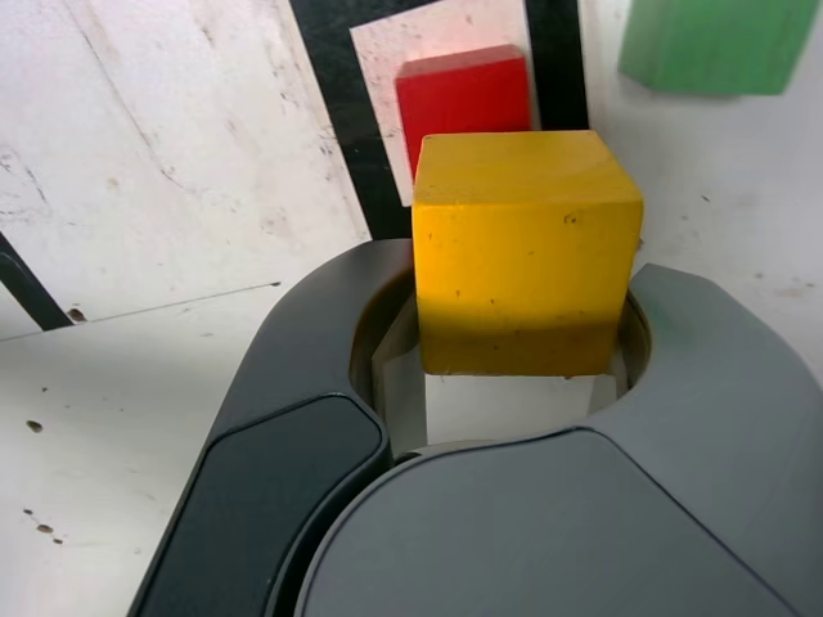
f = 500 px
Q1. For someone opposite the camera, to bring the green cube @ (714, 44) closer to the yellow cube @ (526, 251), should I say move it to your left or right?
A: left
B: right
A1. B: right

Q2. Someone named the side of the green cube @ (714, 44) that the red cube @ (463, 94) is on and got it wrong. Which side did they name, right or left?
A: left
B: right
A2. B: right

